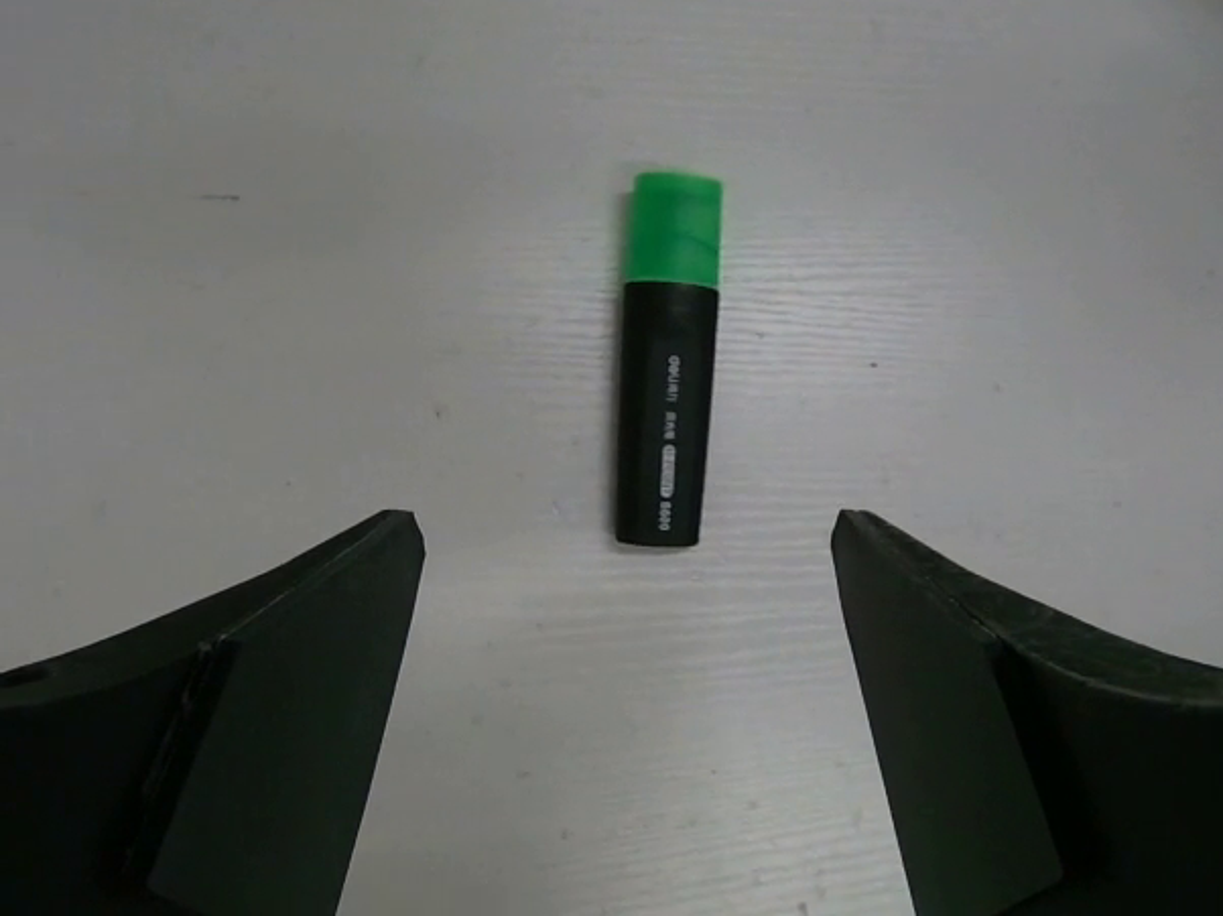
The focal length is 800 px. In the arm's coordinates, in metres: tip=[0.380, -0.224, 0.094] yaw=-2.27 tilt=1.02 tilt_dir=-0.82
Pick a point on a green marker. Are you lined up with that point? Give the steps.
Green marker: pixel (671, 285)
Spot straight below the gripper: (580, 529)
Gap right in the picture ≈ 0.022 m
Gap up in the picture ≈ 0.066 m
Picture right, in the arm's axes = (cos(yaw), sin(yaw)) = (cos(-2.27), sin(-2.27)) = (-0.644, -0.765)
Picture up, in the arm's axes = (-sin(yaw), cos(yaw)) = (0.765, -0.644)
Move = gap right × picture right + gap up × picture up = 0.022 × (-0.644, -0.765) + 0.066 × (0.765, -0.644) = (0.036, -0.059) m
Target = tip + move = (0.380, -0.224) + (0.036, -0.059) = (0.416, -0.283) m
Distance to move = √(0.036² + (-0.059)²) = 0.069 m
Lined up (within 0.02 m)? 0.069 ≥ 0.02, so no
